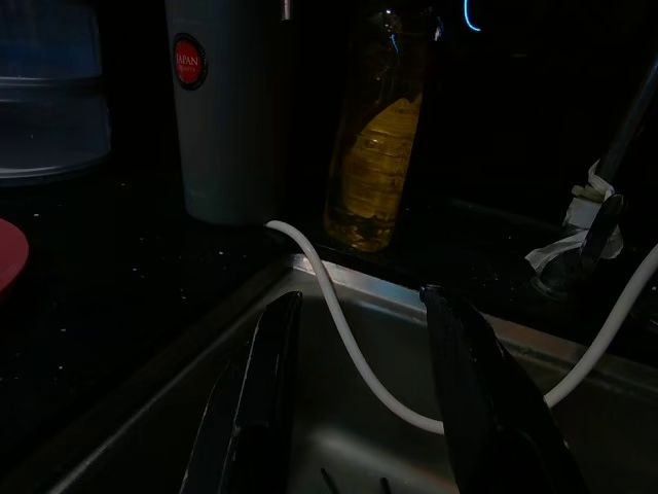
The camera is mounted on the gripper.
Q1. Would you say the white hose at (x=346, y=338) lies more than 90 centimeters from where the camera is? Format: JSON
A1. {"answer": false}

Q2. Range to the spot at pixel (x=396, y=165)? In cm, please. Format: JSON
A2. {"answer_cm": 41.0}

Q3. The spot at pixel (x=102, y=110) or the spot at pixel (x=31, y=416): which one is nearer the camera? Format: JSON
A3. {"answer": "spot at pixel (x=31, y=416)"}

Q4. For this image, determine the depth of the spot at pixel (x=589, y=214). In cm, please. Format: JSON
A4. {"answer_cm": 35.0}

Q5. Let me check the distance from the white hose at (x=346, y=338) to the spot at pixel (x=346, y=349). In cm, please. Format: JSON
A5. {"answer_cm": 2.4}

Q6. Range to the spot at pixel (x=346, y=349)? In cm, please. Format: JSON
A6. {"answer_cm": 41.4}

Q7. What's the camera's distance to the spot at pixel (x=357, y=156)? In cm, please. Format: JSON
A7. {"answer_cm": 43.0}

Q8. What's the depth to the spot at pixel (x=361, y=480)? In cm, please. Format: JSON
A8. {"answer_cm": 42.9}

